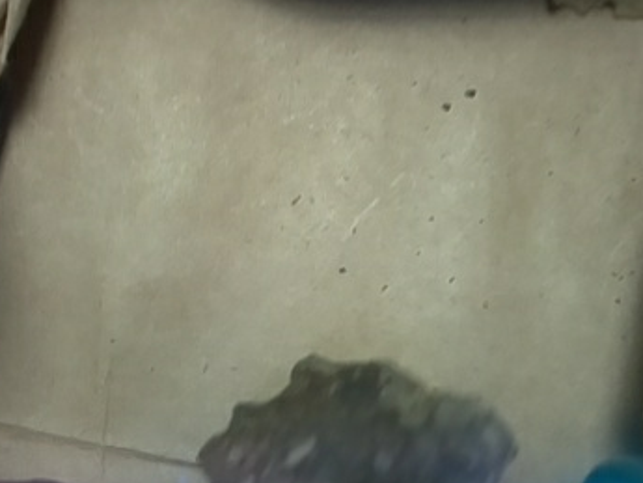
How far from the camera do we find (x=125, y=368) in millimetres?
88

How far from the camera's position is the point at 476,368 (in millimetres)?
91

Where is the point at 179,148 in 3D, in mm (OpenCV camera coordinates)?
(-21, -14, 94)

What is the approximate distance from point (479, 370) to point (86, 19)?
8.0cm

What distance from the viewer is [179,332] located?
0.089 meters

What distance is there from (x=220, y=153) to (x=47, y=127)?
2.6 centimetres

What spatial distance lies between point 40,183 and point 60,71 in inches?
0.69

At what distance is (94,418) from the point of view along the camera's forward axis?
0.086 m

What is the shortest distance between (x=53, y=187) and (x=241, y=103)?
0.101 ft

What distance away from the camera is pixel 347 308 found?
92 mm

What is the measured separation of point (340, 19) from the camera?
0.098 metres

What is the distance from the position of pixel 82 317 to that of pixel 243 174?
0.032 meters

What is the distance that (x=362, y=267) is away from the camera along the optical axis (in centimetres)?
9.3

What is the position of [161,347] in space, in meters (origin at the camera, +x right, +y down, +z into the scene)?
(-0.024, 0.015, 0.089)

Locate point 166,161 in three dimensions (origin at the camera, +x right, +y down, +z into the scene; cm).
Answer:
(-2.3, -1.2, 9.3)

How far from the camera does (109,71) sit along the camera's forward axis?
9.4cm

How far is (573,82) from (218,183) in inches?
2.25

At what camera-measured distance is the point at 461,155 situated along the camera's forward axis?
0.316ft
